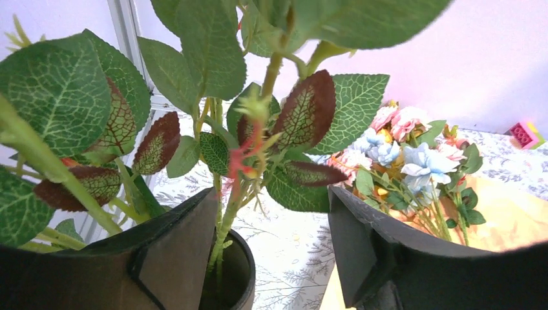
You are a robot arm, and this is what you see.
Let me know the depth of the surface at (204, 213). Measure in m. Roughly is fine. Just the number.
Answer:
0.13
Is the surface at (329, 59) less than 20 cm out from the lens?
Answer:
no
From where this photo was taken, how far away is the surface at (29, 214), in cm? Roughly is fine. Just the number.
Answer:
8
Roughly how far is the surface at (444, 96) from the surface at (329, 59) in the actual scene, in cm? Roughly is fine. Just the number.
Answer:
30
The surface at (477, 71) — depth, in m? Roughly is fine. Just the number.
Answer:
0.59
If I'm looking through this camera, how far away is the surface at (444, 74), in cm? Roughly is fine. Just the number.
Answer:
59
